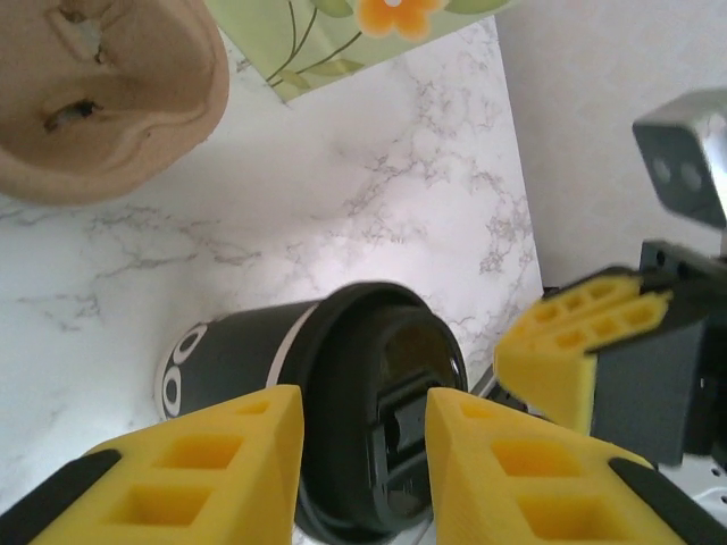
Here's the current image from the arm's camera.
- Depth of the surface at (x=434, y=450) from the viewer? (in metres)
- About 0.086 metres
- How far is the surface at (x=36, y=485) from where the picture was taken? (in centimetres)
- About 16.5 centimetres
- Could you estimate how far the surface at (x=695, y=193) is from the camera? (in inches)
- About 6.2 inches
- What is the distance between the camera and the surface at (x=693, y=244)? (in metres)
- About 0.562 metres
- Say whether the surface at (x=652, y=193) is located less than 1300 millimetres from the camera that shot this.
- Yes
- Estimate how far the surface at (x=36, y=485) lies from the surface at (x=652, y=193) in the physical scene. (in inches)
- About 26.2 inches
